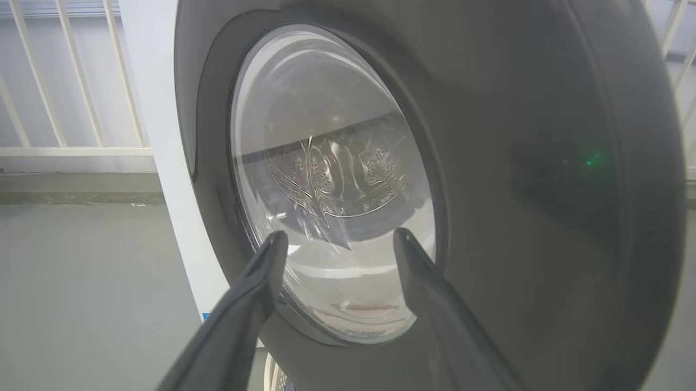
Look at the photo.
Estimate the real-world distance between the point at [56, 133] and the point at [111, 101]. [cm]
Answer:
about 29.1cm
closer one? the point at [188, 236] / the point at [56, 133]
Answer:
the point at [188, 236]
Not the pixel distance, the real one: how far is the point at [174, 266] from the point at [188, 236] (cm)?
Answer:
about 48.7cm
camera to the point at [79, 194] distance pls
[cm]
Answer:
about 113.2cm
